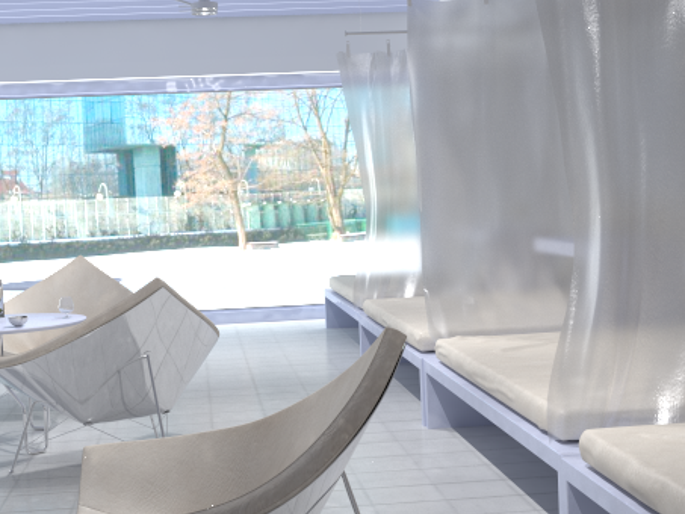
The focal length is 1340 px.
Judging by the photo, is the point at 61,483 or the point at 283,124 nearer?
the point at 61,483

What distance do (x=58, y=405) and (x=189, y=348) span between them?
1.75ft

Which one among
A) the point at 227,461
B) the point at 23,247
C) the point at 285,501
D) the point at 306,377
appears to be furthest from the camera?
the point at 23,247

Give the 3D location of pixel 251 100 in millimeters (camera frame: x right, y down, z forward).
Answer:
(-844, -1454, 12449)

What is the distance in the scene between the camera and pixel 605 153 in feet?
11.7

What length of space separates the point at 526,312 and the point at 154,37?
557 cm

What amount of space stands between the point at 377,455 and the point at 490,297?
987mm

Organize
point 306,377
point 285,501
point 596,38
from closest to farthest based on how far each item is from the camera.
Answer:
point 285,501 < point 596,38 < point 306,377

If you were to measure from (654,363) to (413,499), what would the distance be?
45.5 inches

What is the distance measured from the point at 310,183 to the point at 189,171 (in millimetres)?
1131

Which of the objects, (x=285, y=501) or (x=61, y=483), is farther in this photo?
(x=61, y=483)

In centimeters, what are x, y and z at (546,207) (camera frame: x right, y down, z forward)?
(89, -21, 587)

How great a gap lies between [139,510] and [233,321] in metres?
7.87

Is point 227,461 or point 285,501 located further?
point 227,461

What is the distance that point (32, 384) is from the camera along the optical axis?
16.2 ft

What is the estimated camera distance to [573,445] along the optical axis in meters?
3.78

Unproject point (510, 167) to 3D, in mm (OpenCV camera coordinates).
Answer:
(730, -391, 5837)

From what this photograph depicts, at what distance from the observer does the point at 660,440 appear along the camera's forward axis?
328cm

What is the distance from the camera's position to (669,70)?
3.62 m

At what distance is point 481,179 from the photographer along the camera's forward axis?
230 inches

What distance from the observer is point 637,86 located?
3633 mm

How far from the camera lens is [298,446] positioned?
9.75 ft

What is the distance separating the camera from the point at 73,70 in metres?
10.5
